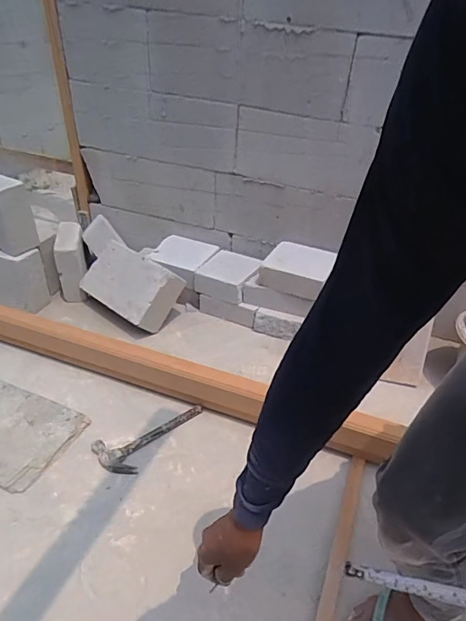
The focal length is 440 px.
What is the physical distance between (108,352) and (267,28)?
0.903 m

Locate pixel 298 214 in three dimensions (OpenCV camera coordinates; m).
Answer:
(0.201, -0.283, 1.370)

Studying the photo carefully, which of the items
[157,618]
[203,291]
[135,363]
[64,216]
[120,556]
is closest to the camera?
[157,618]

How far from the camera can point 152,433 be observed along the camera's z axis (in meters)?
1.027

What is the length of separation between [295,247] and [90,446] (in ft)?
2.725

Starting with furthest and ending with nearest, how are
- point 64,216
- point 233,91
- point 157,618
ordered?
point 64,216 → point 233,91 → point 157,618

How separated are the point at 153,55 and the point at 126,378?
35.07 inches

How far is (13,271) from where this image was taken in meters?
1.340

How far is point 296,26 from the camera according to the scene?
1155 mm

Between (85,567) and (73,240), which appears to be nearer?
(85,567)

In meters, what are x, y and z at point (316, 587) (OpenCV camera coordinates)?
(0.156, 0.519, 0.758)

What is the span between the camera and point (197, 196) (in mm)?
1471

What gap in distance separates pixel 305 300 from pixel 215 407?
0.442 meters

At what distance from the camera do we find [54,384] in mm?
1161

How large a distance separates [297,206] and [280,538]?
93.7cm

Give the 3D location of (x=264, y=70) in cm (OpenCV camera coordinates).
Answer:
(8.5, -61.8, 122.7)

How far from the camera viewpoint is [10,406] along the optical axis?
3.505 ft

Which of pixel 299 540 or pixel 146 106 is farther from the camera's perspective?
pixel 146 106

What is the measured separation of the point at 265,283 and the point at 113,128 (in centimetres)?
68.6

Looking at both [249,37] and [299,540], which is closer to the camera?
[299,540]

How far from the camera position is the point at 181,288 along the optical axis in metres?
1.375

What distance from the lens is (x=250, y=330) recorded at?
140.5 centimetres

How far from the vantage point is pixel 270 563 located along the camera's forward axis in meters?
0.799
